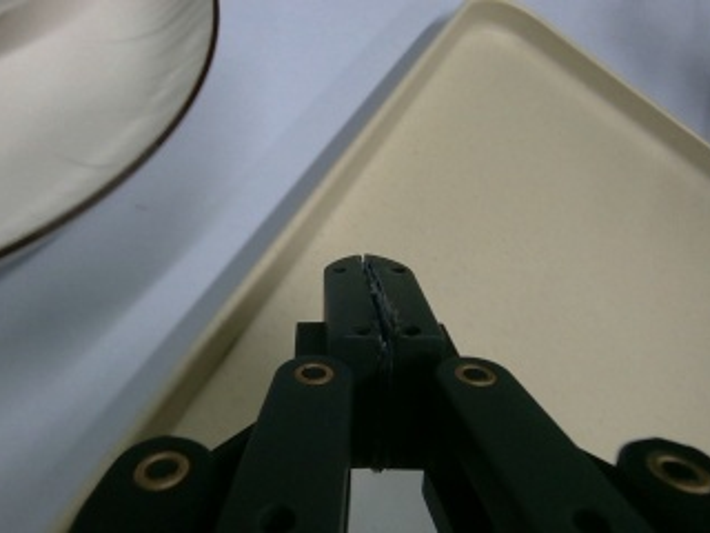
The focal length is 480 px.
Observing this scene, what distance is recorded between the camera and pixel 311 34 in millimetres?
187

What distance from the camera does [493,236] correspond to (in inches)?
6.73

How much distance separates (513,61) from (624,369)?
14.3cm

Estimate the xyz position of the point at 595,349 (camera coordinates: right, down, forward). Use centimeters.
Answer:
(8.0, 2.8, 16.7)

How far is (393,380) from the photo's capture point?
0.08m

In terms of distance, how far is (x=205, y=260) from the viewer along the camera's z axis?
5.05 inches

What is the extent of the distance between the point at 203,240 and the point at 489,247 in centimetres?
9.5

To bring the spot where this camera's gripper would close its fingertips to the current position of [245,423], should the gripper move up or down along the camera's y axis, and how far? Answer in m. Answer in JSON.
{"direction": "down", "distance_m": 0.031}

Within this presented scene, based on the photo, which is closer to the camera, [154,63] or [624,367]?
[154,63]

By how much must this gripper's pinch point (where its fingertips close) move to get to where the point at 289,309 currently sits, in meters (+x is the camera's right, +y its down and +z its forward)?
(-0.020, 0.005, 0.016)

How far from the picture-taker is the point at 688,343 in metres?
0.19

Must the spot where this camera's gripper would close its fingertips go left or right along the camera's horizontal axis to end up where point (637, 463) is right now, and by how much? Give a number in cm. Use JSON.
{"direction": "right", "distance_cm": 3.1}

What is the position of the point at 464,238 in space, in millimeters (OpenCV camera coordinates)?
(37, -9, 165)

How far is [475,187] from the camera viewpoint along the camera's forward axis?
0.586 feet

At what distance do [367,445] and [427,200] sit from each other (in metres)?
0.10

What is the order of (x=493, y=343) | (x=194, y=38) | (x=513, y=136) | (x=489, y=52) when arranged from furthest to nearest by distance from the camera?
1. (x=489, y=52)
2. (x=513, y=136)
3. (x=493, y=343)
4. (x=194, y=38)

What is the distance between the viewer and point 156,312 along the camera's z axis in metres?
0.12

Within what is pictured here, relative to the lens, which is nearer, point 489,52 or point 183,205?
point 183,205

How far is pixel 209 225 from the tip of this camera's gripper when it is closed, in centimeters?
5.2

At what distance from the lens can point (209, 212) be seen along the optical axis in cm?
13.6

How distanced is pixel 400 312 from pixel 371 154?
89 mm

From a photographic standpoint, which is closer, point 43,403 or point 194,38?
point 43,403

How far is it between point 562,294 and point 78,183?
15.3 centimetres

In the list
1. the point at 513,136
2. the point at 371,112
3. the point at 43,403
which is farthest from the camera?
the point at 513,136

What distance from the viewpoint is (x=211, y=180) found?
0.14m

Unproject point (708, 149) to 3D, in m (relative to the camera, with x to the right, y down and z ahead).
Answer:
(0.163, -0.054, 0.232)

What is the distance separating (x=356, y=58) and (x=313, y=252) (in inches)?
3.68
